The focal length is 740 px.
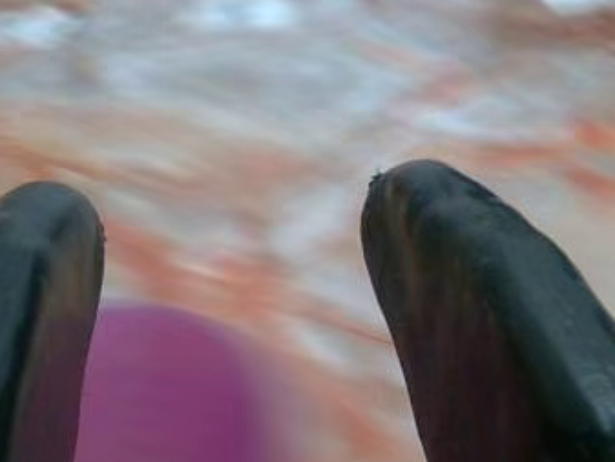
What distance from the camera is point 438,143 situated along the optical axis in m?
0.448

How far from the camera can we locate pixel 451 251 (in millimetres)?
76

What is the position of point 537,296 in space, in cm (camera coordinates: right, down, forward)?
(2.0, 0.6, 6.7)

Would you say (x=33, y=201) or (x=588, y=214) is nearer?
(x=33, y=201)

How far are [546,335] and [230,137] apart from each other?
1.374 feet

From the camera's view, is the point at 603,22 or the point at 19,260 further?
the point at 603,22

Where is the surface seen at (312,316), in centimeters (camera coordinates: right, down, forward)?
(0.1, 3.4, 29.7)

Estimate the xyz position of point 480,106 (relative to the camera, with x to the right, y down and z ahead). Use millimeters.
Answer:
(109, -78, 497)

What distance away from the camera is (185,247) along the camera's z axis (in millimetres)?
353

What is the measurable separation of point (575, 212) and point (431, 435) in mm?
315

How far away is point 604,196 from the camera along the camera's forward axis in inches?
15.27

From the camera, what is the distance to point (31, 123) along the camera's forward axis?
0.510 meters

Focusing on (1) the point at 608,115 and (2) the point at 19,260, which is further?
(1) the point at 608,115

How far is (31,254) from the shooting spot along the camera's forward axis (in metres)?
0.069

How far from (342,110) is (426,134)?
0.066 metres

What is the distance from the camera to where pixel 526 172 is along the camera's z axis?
1.349 feet

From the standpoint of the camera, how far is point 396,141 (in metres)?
0.453

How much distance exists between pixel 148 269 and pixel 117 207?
7.3 cm

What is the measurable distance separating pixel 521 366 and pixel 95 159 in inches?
16.41

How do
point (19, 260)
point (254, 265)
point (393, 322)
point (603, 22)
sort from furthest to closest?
point (603, 22), point (254, 265), point (393, 322), point (19, 260)

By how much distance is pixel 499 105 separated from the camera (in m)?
0.498

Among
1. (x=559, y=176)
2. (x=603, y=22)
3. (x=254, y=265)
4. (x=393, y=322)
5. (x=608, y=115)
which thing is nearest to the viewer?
(x=393, y=322)

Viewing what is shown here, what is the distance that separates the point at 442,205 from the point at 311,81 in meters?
0.483
